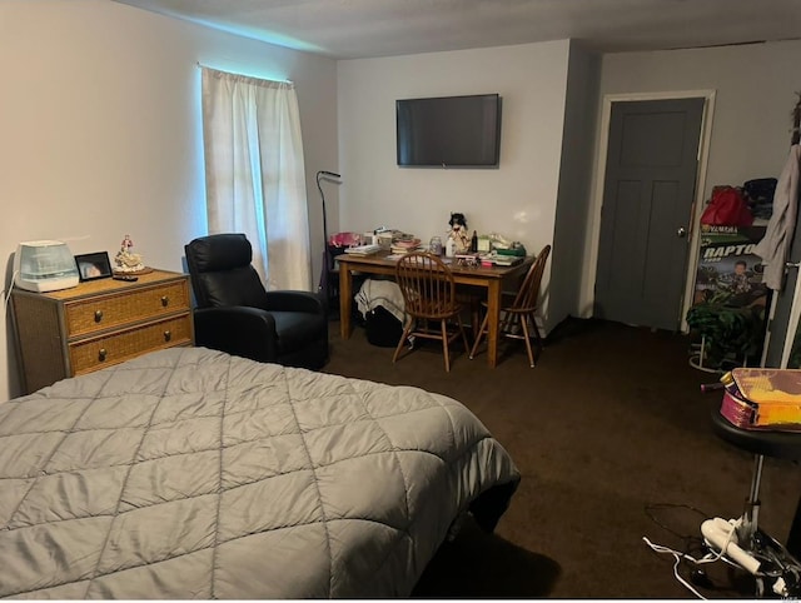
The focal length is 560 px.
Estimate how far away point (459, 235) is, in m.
4.80
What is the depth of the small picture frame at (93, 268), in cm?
313.3
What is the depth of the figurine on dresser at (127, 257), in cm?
327.3
